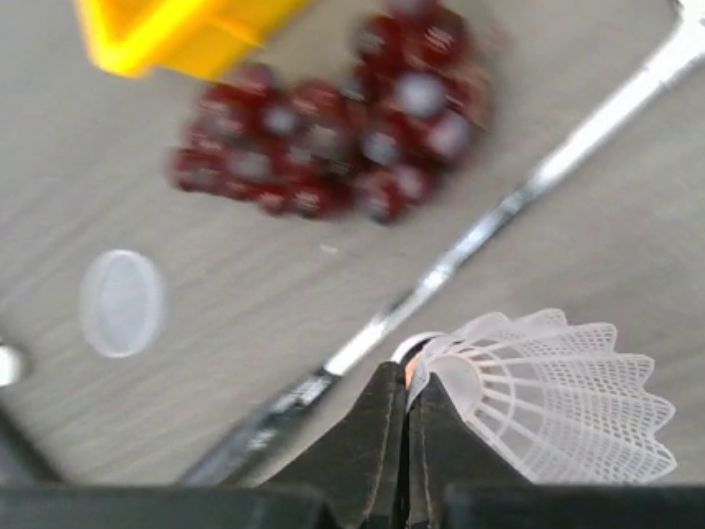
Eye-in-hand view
viewer distance to the spot at (x=275, y=416)	30.9 centimeters
farther object (the spot at (x=32, y=199) | the spot at (x=324, y=372))	The spot at (x=32, y=199)
range the spot at (x=178, y=63) to the spot at (x=355, y=335)	17.5 centimeters
Euclidean distance the spot at (x=324, y=372) to the spot at (x=275, y=416)	3.4 centimeters
the spot at (x=355, y=335) depth from viewpoint	31.0 centimeters
depth reading for the spot at (x=178, y=63)	35.6 centimeters
the spot at (x=465, y=207) distance from the spot at (x=689, y=276)	9.7 centimeters
